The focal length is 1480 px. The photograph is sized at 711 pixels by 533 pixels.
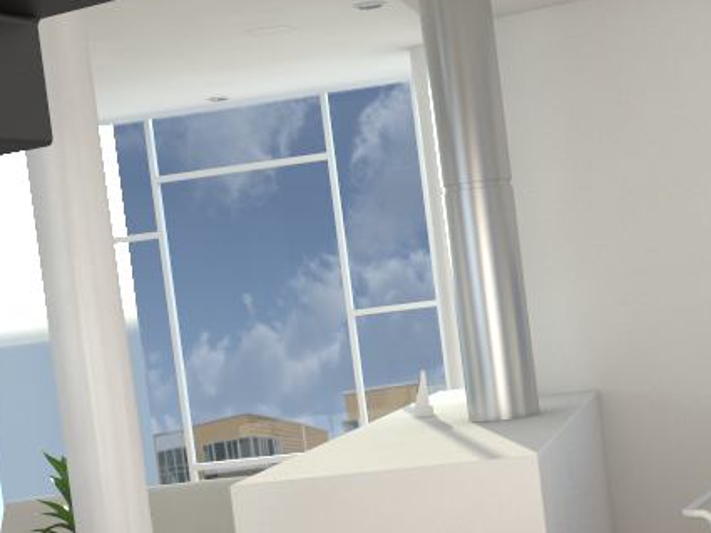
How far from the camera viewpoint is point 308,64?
7.10 metres

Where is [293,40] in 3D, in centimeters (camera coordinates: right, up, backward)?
(-26, 96, -647)

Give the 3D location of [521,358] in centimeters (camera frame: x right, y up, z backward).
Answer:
(50, -28, -446)

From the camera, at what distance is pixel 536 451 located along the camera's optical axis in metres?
3.45

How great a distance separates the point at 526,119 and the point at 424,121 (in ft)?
5.41

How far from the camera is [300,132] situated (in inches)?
321

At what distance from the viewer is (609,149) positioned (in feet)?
16.9

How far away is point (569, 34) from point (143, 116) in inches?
139

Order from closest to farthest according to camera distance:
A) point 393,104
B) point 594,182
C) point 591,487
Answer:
point 591,487 → point 594,182 → point 393,104

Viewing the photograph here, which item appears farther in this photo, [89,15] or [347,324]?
[347,324]

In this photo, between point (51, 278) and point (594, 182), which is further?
point (594, 182)

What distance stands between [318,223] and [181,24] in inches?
94.7

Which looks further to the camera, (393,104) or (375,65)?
(393,104)

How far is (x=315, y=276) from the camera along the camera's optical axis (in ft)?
26.7

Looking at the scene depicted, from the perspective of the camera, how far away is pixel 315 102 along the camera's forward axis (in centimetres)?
813

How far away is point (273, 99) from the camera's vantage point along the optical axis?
8095mm

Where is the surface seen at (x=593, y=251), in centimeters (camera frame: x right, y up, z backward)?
(83, 5, -518)

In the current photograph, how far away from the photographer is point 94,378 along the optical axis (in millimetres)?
2888

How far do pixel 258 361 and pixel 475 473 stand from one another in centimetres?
485

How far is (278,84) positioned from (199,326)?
1503 millimetres

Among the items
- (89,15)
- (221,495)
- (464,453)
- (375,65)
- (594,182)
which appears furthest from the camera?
(375,65)

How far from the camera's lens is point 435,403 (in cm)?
553

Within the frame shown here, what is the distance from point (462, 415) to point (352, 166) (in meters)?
3.44
